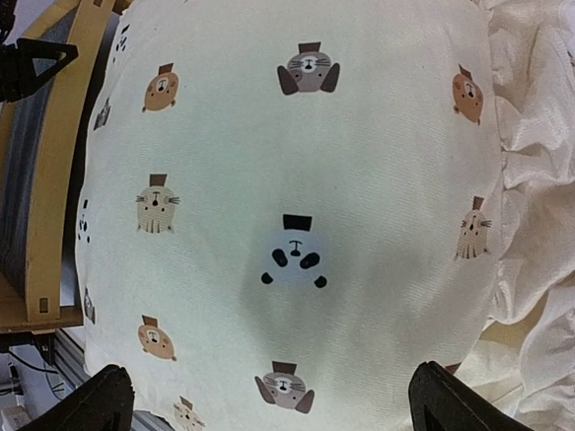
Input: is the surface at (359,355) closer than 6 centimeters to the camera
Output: No
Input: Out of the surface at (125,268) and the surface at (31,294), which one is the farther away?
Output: surface at (31,294)
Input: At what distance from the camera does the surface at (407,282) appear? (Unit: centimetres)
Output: 14
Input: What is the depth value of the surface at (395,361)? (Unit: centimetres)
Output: 13
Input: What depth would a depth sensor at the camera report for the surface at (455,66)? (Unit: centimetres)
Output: 14
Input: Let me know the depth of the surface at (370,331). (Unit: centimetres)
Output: 14
